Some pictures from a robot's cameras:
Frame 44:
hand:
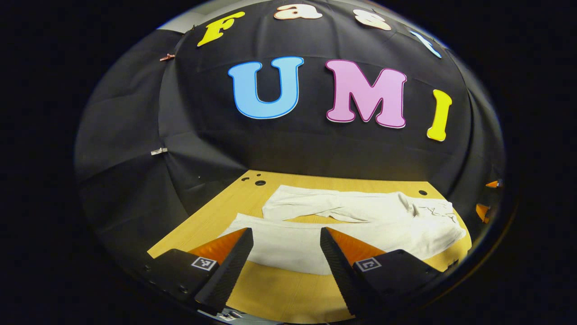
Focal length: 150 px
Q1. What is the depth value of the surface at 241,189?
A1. In camera coordinates, the surface at 241,189 has a depth of 25.6 in.

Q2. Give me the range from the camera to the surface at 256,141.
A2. The surface at 256,141 is at a depth of 26.9 in.

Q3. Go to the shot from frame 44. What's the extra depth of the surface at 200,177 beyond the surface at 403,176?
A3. Relative to the surface at 403,176, the surface at 200,177 is further back by 6.8 in.

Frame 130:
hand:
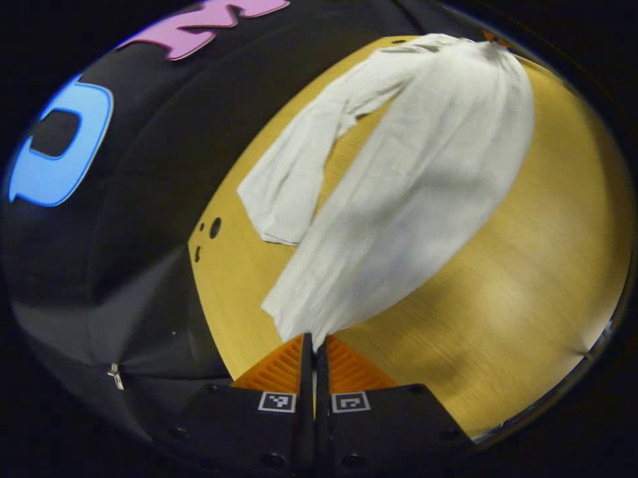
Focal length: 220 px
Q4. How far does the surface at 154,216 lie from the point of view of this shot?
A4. By my estimate, the surface at 154,216 is 16.3 in from the camera.

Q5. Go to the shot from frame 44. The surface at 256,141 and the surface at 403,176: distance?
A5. The distance separating the surface at 256,141 and the surface at 403,176 is roughly 32.2 in.

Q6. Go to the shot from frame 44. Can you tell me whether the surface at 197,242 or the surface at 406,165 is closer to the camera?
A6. Of the surface at 406,165 and the surface at 197,242, the one nearer the lens is the surface at 197,242.

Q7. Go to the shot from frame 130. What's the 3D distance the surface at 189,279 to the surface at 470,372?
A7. A string stretched from the surface at 189,279 to the surface at 470,372 would measure 27.8 in.

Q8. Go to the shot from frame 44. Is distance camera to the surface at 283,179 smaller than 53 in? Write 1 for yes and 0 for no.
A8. 1

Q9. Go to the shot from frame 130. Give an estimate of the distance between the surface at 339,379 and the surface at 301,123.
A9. The distance separating the surface at 339,379 and the surface at 301,123 is roughly 16.9 in.

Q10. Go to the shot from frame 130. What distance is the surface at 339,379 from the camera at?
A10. The distance from the camera to the surface at 339,379 is 3.2 in.

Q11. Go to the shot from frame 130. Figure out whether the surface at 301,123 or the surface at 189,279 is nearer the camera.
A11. Of the surface at 189,279 and the surface at 301,123, the lower depth value goes to the surface at 301,123.

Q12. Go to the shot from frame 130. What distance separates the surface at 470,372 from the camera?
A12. The distance between the lens and the surface at 470,372 is 4.1 in.

